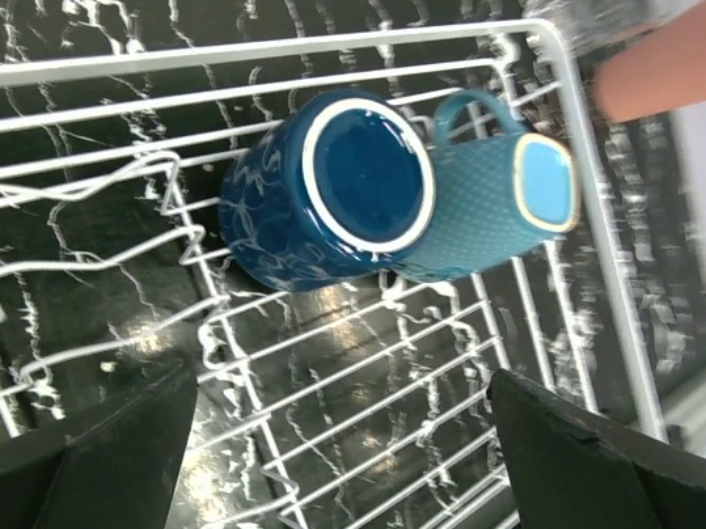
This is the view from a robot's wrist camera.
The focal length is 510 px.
[request] Should a person facing the camera turn left to look at the light teal-blue cup at pixel (x=508, y=197)?
[reply] Yes.
[request] Which side of the handle at pixel (x=456, y=102) is its far side from the gripper, right or left, as the camera sees it?
[reply] Right.
[request] For someone being photographed and looking back at this camera, is the light teal-blue cup at pixel (x=508, y=197) on their right or left?
[reply] Left.
